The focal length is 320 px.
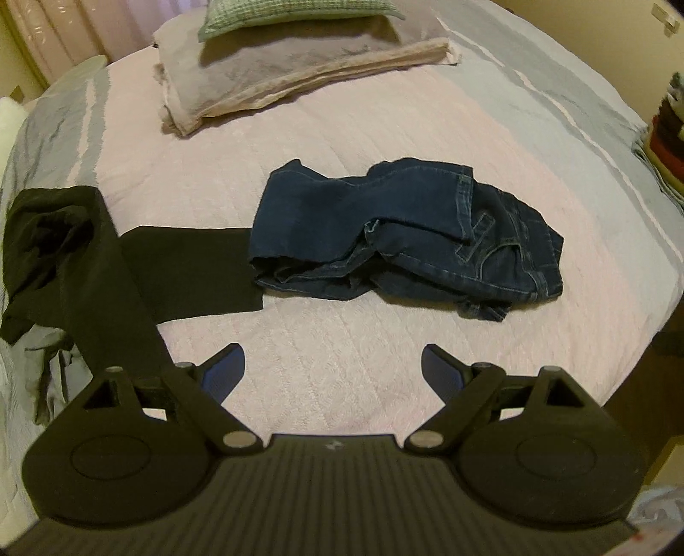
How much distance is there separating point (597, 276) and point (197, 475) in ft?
1.968

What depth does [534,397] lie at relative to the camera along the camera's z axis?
0.238 ft

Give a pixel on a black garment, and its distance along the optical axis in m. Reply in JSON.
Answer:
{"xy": [86, 265], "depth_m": 0.413}

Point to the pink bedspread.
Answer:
(342, 364)

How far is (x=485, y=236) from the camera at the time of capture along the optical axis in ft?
1.335

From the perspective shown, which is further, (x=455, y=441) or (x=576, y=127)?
(x=576, y=127)

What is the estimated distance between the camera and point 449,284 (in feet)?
1.256

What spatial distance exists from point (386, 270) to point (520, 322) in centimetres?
20.8

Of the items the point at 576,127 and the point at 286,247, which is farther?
the point at 576,127

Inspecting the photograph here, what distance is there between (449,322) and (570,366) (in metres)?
0.203

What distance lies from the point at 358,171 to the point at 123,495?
0.537 meters

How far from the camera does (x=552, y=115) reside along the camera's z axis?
59.0 centimetres

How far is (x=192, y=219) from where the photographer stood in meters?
0.488

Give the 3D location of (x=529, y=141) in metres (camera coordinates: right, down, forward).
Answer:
(0.403, -0.300, 0.548)

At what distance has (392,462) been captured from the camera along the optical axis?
0.184ft

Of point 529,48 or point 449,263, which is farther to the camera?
point 529,48

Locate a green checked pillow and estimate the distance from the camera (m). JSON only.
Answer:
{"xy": [295, 15], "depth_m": 0.463}

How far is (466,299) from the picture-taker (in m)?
0.400

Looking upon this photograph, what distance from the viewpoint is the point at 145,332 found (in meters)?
0.404

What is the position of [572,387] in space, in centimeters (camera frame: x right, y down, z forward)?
(6.8, 3.1, 7.2)
